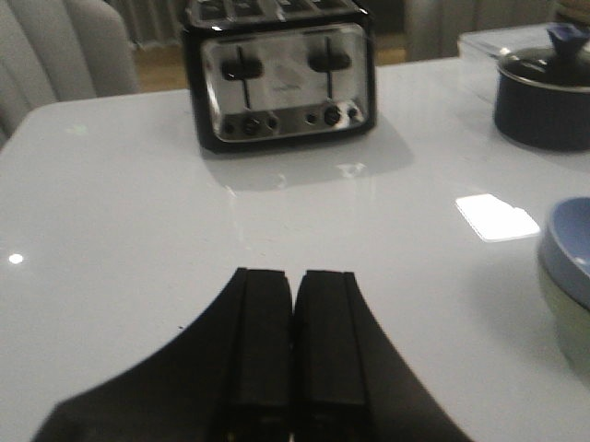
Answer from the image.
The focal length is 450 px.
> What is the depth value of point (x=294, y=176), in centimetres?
It's roughly 60.3 centimetres from the lens.
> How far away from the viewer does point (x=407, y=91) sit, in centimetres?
82.3 centimetres from the camera.
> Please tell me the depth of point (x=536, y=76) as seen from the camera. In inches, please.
23.5 inches or so.
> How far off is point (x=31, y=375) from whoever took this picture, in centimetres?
Point (x=31, y=375) sits about 36.8 centimetres away.
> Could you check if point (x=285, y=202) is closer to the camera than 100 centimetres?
yes
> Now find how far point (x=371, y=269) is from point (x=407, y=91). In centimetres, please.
Around 47.9 centimetres, point to point.
